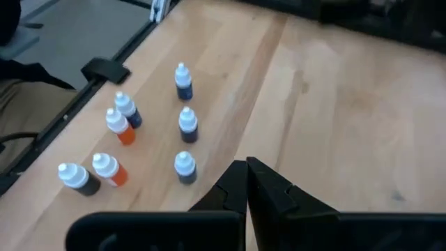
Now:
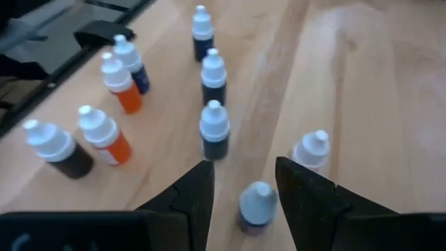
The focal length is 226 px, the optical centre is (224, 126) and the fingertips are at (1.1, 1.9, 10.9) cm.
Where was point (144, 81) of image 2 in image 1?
[137, 120]
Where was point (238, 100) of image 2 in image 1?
[208, 137]
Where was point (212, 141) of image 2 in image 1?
[183, 175]
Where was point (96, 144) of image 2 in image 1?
[103, 176]
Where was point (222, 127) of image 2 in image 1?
[189, 167]
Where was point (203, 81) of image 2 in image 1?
[180, 127]
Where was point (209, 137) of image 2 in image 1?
[181, 173]
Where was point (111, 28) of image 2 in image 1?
[111, 67]
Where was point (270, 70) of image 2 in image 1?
[236, 109]
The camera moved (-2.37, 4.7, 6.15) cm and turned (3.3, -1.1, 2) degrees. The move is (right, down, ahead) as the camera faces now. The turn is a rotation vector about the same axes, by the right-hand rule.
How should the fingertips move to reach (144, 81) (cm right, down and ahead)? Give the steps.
Same point in image 1: (137, 120)
Lens distortion: small
Without the rotation = (137, 120) rotated by (-3.3, 1.1, -2) degrees = (142, 136)
Parallax in y = 136 − 81 = 55 px
Pixels from centre = 136 − 126 = 10 px
Depth = (focal length × move down − pixels from centre × move ahead) / parallax = (226 × 4.7 − 10 × 6.15) / 55 = (1062.2 − 61.5) / 55 = 1000.7 / 55 = 18.2 cm
Right of the camera = (x − centre x) × depth / focal length = (144 − 224) × 18.2 / 226 = -6.4 cm
Down from the camera = (y − centre y) × depth / focal length = (81 − 126) × 18.2 / 226 = -3.6 cm
Offset = (right, down, depth) − fingertips = (-6.4, -3.6, 18.2) − (1.1, 1.9, 10.9) = (-7.5, -5.5, 7.3) cm
Between the fingers? no
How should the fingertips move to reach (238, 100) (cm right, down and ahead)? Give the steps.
Same point in image 1: (208, 137)
Lens distortion: small
Without the rotation = (208, 137) rotated by (-3.3, 1.1, -2) degrees = (213, 151)
Parallax in y = 151 − 100 = 51 px
Pixels from centre = 151 − 126 = 25 px
Depth = (focal length × move down − pixels from centre × move ahead) / parallax = (226 × 4.7 − 25 × 6.15) / 51 = (1062.2 − 153.75) / 51 = 908.45 / 51 = 17.8 cm
Right of the camera = (x − centre x) × depth / focal length = (238 − 224) × 17.8 / 226 = 1.1 cm
Down from the camera = (y − centre y) × depth / focal length = (100 − 126) × 17.8 / 226 = -2.0 cm
Offset = (right, down, depth) − fingertips = (1.1, -2.0, 17.8) − (1.1, 1.9, 10.9) = (0.0, -3.9, 6.9) cm
Between the fingers? no
